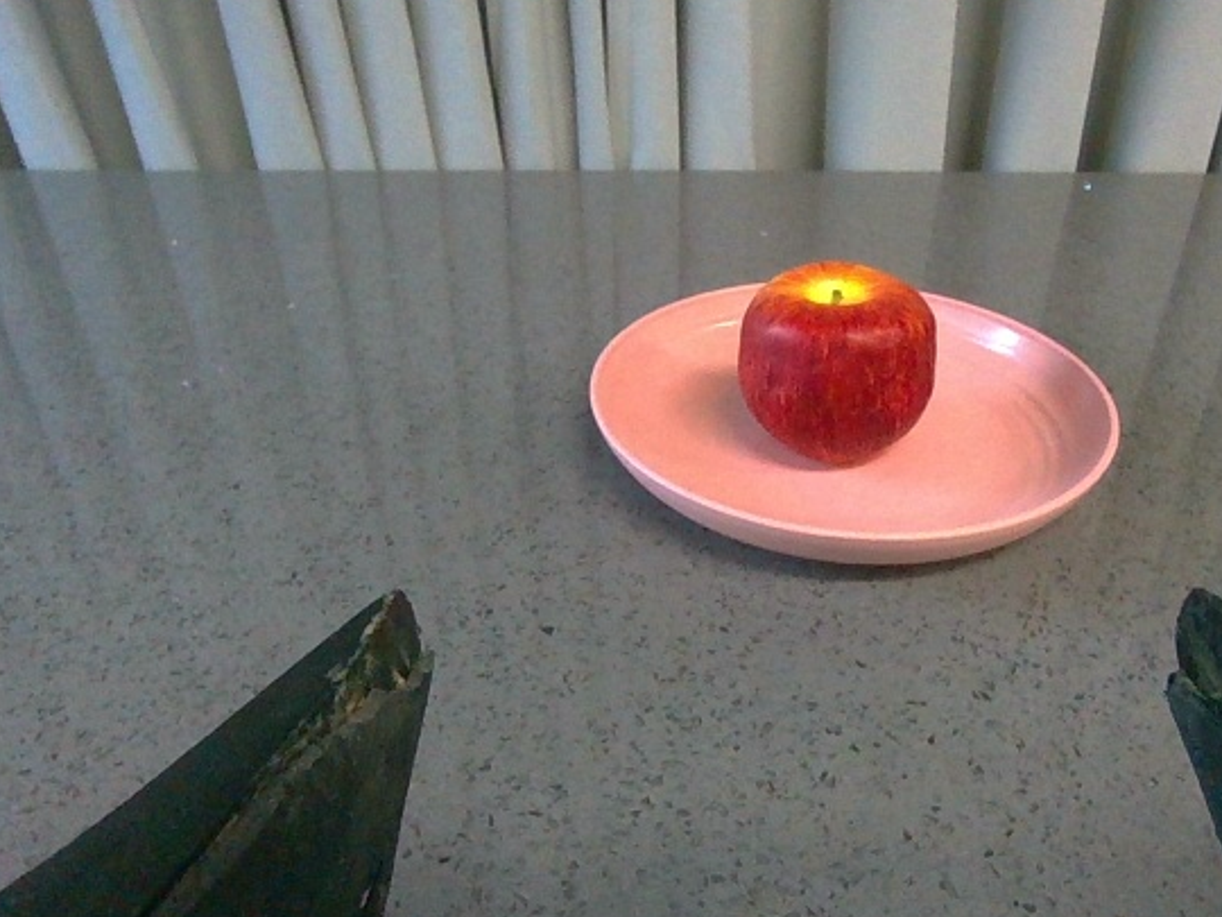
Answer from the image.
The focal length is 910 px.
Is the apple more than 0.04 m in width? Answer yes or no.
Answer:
yes
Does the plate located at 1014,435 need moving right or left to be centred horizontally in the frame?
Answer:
left
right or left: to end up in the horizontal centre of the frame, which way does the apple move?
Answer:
left
